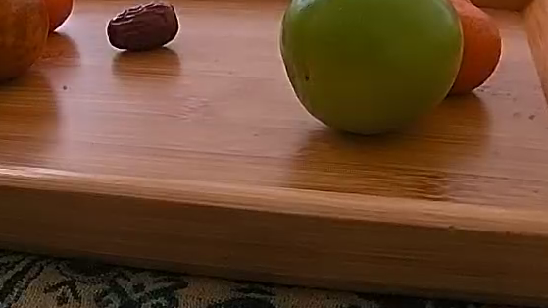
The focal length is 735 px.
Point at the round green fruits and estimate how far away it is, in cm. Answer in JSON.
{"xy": [372, 46], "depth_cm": 21.7}
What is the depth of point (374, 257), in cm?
17.4
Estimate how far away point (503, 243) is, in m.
0.167
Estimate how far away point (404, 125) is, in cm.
23.2
